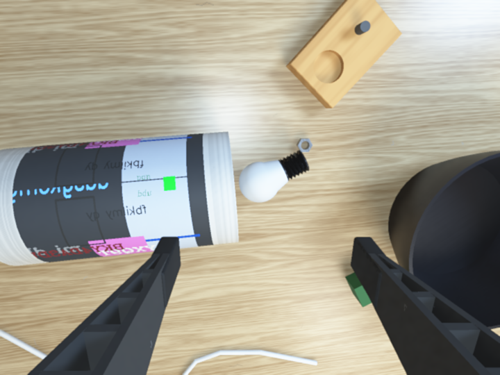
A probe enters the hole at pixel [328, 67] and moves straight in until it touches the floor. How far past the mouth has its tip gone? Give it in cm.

0.5

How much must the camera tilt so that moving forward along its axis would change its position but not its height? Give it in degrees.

74

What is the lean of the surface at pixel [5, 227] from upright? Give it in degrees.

89

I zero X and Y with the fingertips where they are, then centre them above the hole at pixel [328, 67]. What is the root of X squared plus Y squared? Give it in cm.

10.1

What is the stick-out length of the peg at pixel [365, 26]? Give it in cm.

0.9

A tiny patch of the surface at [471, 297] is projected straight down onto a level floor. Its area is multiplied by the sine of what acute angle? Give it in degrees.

17

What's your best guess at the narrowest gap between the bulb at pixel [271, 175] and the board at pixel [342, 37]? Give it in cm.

3.6

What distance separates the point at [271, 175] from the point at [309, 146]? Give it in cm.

4.0

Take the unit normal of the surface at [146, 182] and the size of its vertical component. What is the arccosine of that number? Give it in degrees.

23

